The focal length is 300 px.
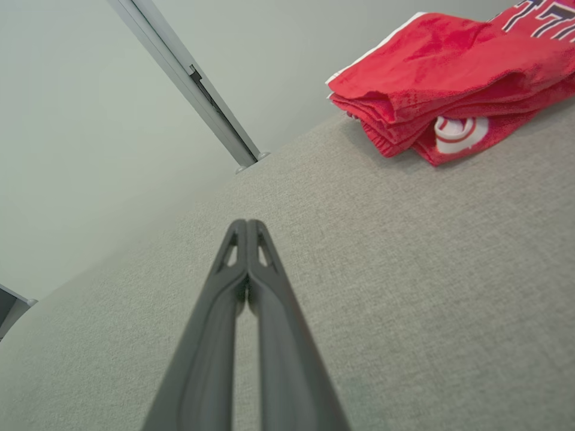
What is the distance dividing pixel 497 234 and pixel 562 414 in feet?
0.317

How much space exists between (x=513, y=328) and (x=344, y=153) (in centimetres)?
21.8

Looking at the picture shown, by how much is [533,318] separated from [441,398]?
0.061 m

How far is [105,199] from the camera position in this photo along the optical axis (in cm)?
76.1

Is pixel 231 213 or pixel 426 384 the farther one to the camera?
pixel 231 213

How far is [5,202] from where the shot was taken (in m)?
0.727

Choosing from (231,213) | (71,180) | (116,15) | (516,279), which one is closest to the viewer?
(516,279)

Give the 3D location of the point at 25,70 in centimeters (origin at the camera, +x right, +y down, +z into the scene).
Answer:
(-55.8, -31.2, 54.4)

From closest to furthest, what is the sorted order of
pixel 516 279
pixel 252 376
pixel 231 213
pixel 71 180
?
pixel 516 279
pixel 252 376
pixel 231 213
pixel 71 180

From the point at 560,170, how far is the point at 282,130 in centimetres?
57.5

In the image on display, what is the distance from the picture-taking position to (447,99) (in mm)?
216

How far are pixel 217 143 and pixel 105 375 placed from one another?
21.68 inches

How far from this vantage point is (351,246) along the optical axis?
0.775 feet

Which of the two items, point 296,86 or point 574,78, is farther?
point 296,86

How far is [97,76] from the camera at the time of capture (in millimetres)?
576

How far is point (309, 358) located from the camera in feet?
0.192

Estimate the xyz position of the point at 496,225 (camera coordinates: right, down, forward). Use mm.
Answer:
(129, 6, 197)

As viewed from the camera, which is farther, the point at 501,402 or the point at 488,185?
the point at 488,185

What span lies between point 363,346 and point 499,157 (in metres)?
0.169

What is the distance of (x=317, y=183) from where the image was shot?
1.032 feet

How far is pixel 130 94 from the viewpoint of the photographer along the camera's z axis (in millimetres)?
608

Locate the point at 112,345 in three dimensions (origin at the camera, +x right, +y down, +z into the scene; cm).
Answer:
(-19.0, 14.3, 29.9)

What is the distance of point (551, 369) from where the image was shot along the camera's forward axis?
0.468 ft
